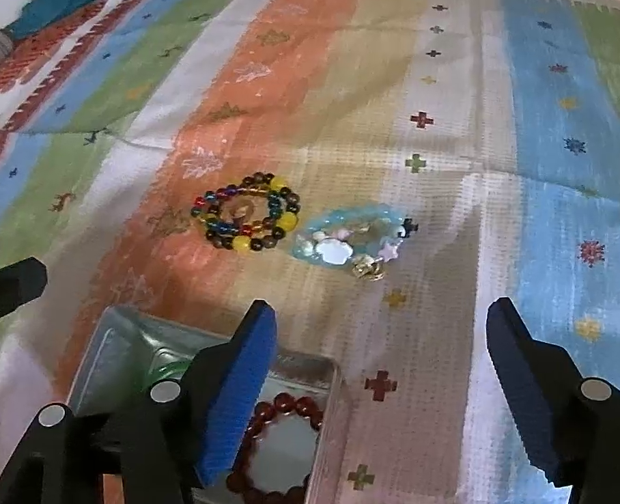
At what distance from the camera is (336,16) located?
1.517 ft

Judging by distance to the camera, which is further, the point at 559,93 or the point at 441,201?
the point at 559,93

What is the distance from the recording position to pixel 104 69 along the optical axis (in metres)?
0.494

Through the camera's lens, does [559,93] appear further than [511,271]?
Yes

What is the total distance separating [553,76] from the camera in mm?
355

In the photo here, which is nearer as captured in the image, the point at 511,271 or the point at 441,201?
the point at 511,271

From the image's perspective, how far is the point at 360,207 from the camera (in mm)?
305

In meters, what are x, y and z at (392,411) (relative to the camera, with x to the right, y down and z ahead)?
(0.044, 0.093, 0.227)

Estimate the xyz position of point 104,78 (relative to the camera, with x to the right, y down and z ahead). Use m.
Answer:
(-0.284, -0.215, 0.477)

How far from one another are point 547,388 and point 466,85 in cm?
35.3

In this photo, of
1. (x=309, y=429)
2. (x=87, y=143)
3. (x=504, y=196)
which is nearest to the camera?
(x=309, y=429)

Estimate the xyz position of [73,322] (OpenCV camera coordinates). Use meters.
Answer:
(-0.186, 0.058, 0.287)

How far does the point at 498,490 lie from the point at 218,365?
0.589 feet

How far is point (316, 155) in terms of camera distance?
0.341m

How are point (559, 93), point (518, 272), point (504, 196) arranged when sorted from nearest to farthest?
point (518, 272) < point (504, 196) < point (559, 93)

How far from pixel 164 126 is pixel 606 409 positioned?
421 millimetres

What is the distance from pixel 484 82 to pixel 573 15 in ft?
0.825

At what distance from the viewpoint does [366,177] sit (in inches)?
12.63

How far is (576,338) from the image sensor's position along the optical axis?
22.6cm

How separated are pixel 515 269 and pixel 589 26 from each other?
411mm

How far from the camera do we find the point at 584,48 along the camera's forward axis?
0.379 meters

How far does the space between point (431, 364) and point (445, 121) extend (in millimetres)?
211

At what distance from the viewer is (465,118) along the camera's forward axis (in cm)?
33.6
